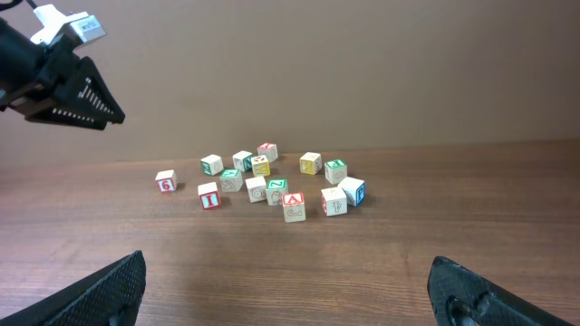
[request] Give the straight-line distance between the stray cube at (x=353, y=186) and the tool tip. Measure in millimetres. Just the number.
[reply] 355
[request] For alignment with the green-faced cube at (x=276, y=188), what lateral step should the arm take (millimetres)?
[reply] left by 18
[request] Give me the range from the camera to the plain whitish cube at (x=335, y=205). Measure in millimetres. Just the number.
[reply] 416
